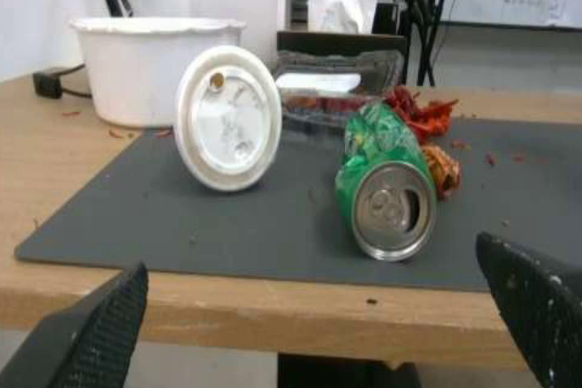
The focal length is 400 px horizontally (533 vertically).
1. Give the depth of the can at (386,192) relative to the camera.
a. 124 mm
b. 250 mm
b
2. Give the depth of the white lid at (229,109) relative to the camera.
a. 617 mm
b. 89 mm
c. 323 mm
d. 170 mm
c
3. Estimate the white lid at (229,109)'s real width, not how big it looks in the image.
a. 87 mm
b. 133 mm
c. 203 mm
a
